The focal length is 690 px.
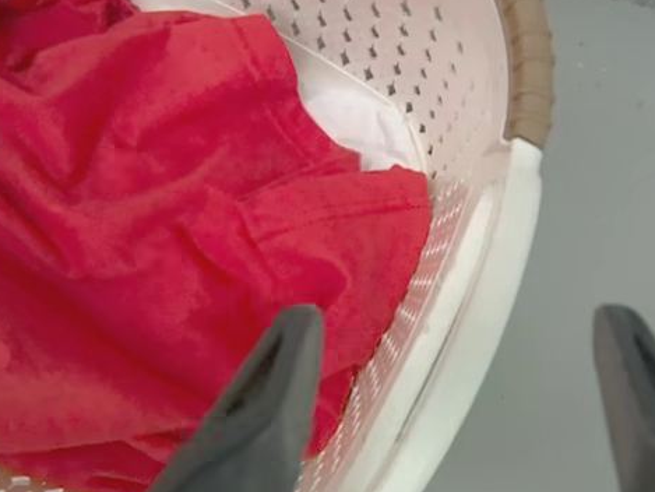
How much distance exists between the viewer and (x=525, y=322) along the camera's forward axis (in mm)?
327

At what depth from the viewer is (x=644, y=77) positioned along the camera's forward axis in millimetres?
330

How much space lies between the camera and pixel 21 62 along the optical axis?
0.301 meters

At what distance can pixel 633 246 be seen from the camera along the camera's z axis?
325 millimetres

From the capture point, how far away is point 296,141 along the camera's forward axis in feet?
0.909

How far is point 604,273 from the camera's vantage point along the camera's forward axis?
1.068 ft

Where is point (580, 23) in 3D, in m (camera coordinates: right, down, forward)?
(0.125, -0.112, 0.336)

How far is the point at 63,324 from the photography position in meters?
0.250

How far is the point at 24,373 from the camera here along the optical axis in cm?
24.1

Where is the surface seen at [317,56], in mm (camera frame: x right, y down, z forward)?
(-4, -83, 315)

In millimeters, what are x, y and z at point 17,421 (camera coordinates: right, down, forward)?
(-100, 57, 240)

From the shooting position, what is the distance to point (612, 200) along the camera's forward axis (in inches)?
12.93
